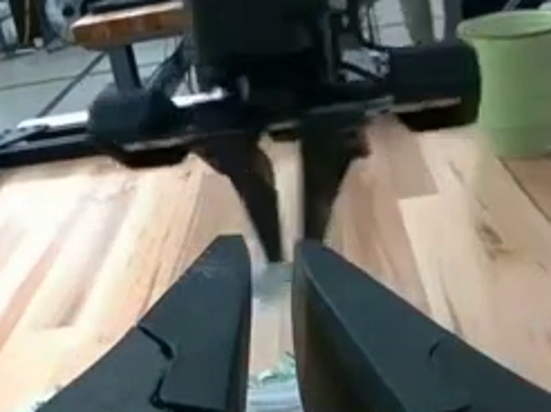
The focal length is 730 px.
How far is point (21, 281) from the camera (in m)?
0.554
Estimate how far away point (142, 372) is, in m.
0.066
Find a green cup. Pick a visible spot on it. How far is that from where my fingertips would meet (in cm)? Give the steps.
Where the fingertips would meet: pixel (279, 279), depth ~ 11.0 cm
Green cup: pixel (523, 41), depth ~ 54.2 cm
Ahead = object depth - fingertip depth = 54.2 - 11.0 = 43.2 cm
Right of the fingertips ~ 22.3 cm
Down from the fingertips ~ -10.2 cm
Total distance = sqrt(ahead**2 + right**2 + down**2) = sqrt(43.2**2 + 22.3**2 + (-10.2)**2) = 49.7 cm
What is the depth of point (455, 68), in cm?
31.7
